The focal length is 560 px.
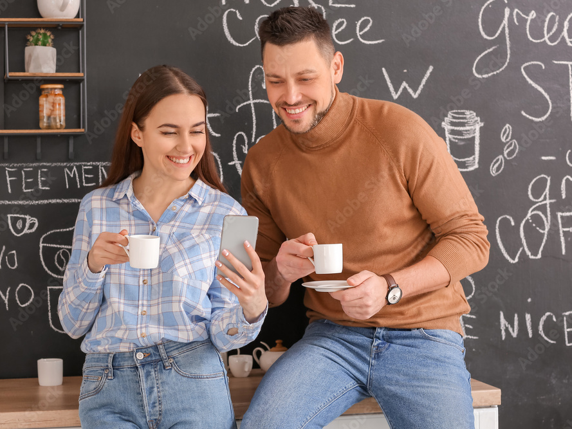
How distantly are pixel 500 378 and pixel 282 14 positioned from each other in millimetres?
1748

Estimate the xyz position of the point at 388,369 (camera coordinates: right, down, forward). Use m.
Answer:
(0.32, 0.48, 1.72)

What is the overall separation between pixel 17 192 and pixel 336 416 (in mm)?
1471

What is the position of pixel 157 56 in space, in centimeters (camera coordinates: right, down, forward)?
(-51, -63, 223)

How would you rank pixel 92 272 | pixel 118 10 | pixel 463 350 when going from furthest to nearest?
pixel 118 10 → pixel 463 350 → pixel 92 272

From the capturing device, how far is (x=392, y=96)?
7.68 ft

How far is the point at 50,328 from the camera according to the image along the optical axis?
221 cm

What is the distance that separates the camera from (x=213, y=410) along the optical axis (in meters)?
1.56

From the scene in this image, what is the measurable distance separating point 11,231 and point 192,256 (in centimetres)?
94

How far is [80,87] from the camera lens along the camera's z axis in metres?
2.16

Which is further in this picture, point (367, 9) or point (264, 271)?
point (367, 9)

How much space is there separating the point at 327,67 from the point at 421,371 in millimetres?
1024

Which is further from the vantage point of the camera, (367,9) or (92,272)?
(367,9)

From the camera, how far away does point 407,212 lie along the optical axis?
1.88 meters

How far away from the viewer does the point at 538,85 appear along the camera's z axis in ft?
7.85

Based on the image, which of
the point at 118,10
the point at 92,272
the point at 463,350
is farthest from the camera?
the point at 118,10

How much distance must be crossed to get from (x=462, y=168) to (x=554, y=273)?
0.61 metres

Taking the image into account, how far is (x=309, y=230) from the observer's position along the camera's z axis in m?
1.92

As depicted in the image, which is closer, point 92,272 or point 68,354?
point 92,272

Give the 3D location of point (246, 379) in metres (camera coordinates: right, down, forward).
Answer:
(-0.15, 0.63, 2.13)

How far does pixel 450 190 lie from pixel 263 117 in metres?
0.85

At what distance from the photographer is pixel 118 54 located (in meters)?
2.20

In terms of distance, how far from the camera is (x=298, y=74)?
180 cm
